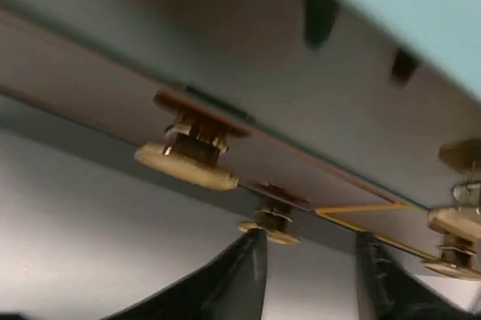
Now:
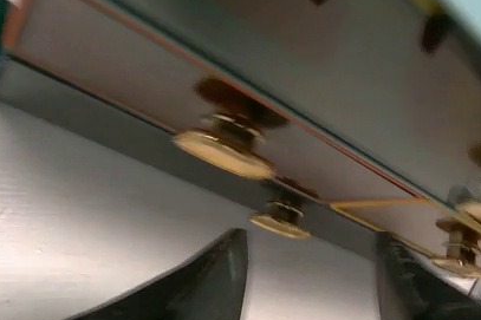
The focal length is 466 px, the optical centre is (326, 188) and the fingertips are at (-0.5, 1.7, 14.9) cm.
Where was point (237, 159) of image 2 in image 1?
[201, 171]
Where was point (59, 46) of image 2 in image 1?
[2, 68]
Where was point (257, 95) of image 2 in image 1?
[209, 109]
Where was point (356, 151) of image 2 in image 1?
[324, 161]
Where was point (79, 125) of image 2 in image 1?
[58, 141]
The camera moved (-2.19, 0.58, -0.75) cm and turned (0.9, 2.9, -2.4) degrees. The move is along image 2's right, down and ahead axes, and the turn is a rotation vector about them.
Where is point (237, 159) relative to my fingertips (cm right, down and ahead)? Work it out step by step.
Match in image 1: (201, 171)
Lens distortion: small
Corrected for the turn = (201, 171) rotated by (-0.9, -2.9, 2.4) degrees = (176, 172)
Disparity in x = 176 - 237 = -61 px
Pixels from centre = 176 - 326 = -150 px
Depth = (focal length * move right - pixels from centre * move ahead) / disparity = (466 * (-2.19) - (-150) * (-0.75)) / (-61) = (-1020.54 - 112.5) / (-61) = -1133.04 / (-61) = 18.6 cm
Right of the camera = (x - centre x) * depth / focal length = (237 - 326) * 18.6 / 466 = -3.6 cm
Down from the camera = (y - centre y) * depth / focal length = (159 - 188) * 18.6 / 466 = -1.2 cm
Offset = (right, down, depth) - fingertips = (-3.6, -1.2, 18.6) - (-0.5, 1.7, 14.9) = (-3.1, -2.9, 3.7) cm
Is that point where the fingertips would close? no
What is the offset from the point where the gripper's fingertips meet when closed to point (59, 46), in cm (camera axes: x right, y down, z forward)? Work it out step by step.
Match in image 1: (2, 68)
Lens distortion: small
Corrected for the turn = (2, 68) rotated by (-0.9, -2.9, 2.4) degrees = (-27, 57)
Disparity in x = -27 - 59 = -86 px
Pixels from centre = -27 - 326 = -353 px
Depth = (focal length * move right - pixels from centre * move ahead) / disparity = (466 * (-2.19) - (-353) * (-0.75)) / (-86) = (-1020.54 - 264.75) / (-86) = -1285.29 / (-86) = 14.9 cm
Right of the camera ~ -8.7 cm
Down from the camera ~ -4.6 cm
Offset = (right, down, depth) - fingertips = (-8.7, -4.6, 14.9) - (-0.5, 1.7, 14.9) = (-8.2, -6.3, 0.0) cm
Is that point where the fingertips would close? no
